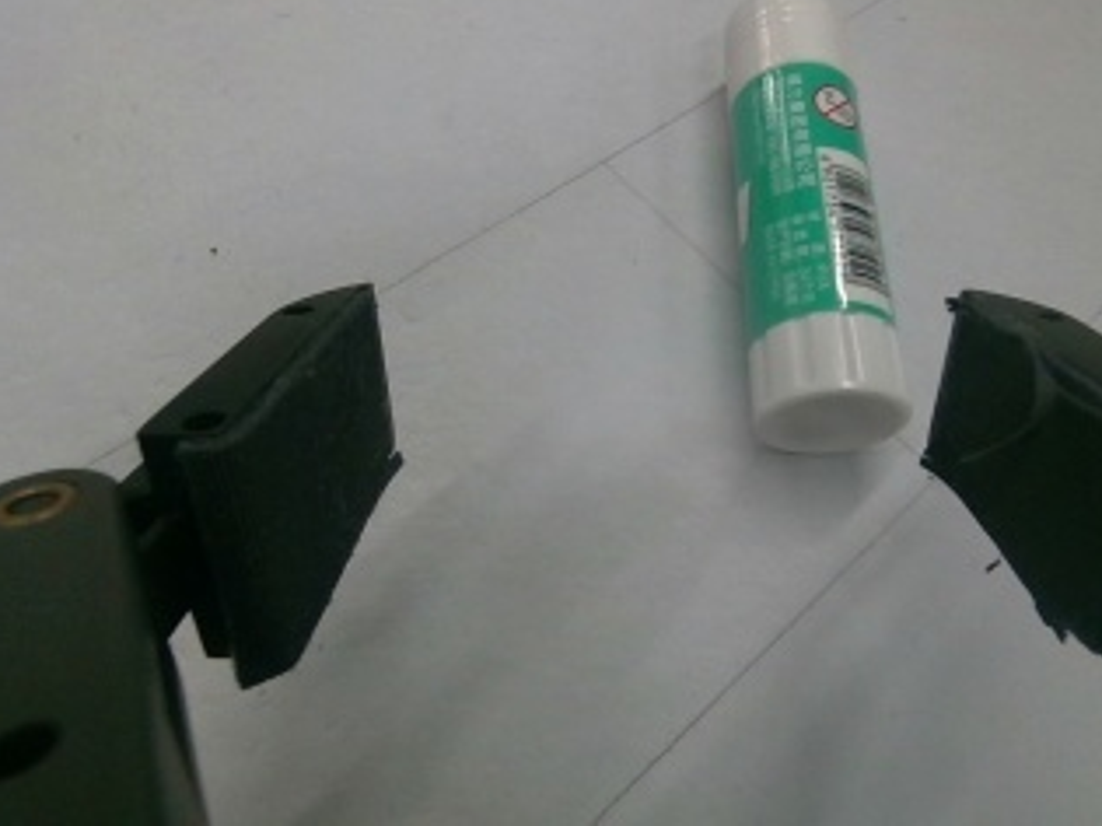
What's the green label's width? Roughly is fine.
1 inch
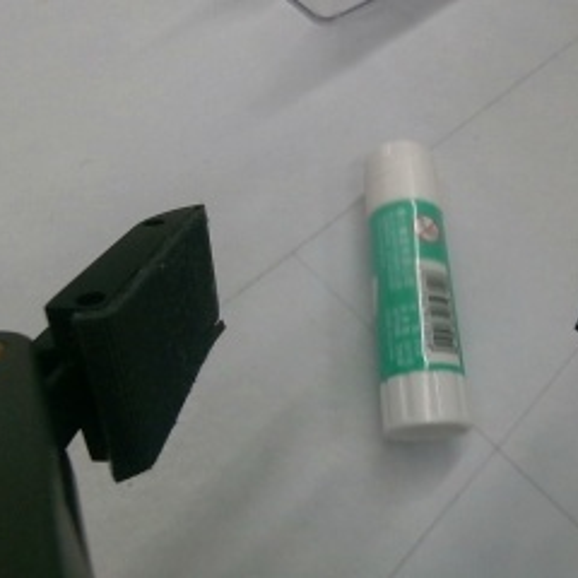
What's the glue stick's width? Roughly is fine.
1 inch
